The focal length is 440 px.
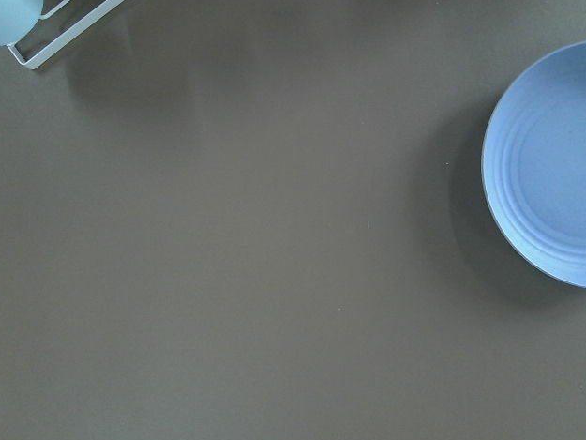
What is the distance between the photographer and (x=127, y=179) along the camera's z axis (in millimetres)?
427

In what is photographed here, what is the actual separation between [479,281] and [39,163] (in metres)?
0.44

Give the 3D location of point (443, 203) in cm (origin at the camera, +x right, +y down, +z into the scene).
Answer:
(14.4, -1.6, 41.8)

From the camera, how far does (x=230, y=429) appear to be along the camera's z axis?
421mm

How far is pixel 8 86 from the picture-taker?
1.419ft

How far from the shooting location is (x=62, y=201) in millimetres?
429

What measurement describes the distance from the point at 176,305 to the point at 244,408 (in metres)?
0.12

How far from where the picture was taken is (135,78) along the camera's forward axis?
1.405 ft

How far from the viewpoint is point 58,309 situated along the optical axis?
42.8 cm

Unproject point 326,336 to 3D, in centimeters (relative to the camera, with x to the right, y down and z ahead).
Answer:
(3.3, 11.2, 41.9)

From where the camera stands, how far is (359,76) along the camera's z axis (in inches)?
16.57

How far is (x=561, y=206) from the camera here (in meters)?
0.41

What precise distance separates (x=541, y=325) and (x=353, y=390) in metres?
0.19

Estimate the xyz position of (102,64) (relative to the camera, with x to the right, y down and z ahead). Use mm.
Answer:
(-187, -153, 430)

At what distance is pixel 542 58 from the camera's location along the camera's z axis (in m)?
0.39

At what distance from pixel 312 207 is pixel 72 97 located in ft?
0.85

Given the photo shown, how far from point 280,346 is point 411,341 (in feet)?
0.41

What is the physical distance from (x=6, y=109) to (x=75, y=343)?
243mm
